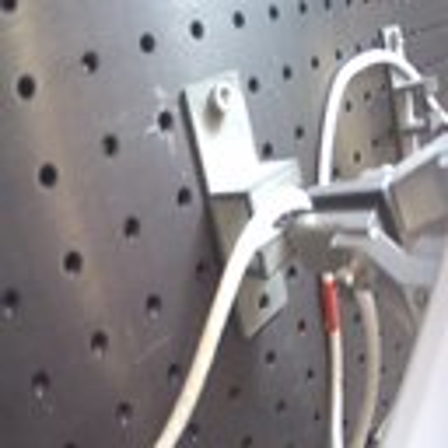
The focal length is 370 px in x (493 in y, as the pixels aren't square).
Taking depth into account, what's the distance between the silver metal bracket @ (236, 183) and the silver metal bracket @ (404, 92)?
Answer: 18.1 cm
